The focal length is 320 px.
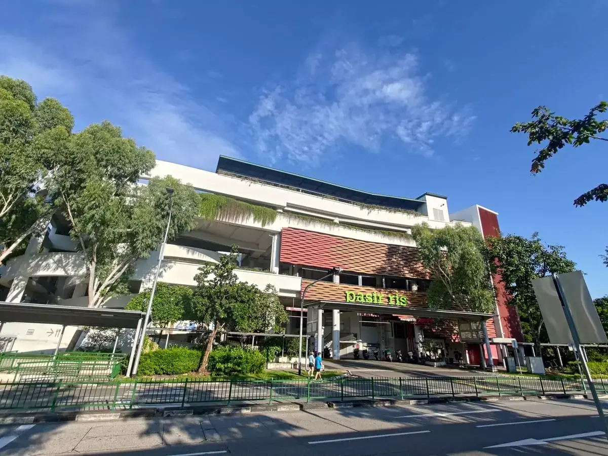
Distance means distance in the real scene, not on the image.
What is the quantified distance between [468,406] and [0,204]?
2652cm

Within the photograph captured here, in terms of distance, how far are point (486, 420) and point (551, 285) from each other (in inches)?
279

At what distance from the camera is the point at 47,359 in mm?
17594

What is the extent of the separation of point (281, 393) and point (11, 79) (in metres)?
23.9

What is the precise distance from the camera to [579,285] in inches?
200

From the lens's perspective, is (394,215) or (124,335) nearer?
(124,335)

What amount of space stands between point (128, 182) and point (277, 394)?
17595 mm

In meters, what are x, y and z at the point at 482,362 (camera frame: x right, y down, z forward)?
(16.10, 12.16, 28.95)

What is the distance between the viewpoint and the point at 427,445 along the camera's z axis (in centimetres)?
719

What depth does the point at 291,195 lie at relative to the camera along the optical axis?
113 ft

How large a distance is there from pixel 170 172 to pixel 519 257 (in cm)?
3467

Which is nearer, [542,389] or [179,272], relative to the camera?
[542,389]

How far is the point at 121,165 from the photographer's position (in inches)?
827

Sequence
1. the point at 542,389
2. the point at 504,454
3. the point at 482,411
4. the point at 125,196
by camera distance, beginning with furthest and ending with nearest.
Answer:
the point at 125,196, the point at 542,389, the point at 482,411, the point at 504,454

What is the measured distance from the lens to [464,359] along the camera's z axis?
107 ft

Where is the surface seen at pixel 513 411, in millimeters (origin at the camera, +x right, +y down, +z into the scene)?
(7812, 6865, 11969)

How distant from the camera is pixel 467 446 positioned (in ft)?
23.3

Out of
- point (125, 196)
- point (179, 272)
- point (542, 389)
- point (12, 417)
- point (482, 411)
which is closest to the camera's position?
point (12, 417)

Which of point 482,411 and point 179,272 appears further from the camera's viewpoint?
point 179,272

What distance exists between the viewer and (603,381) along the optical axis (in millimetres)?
23672

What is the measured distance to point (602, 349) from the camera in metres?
34.6

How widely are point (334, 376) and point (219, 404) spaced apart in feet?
33.2

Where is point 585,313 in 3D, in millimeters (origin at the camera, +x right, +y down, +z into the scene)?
(4430, 1349, 5031)
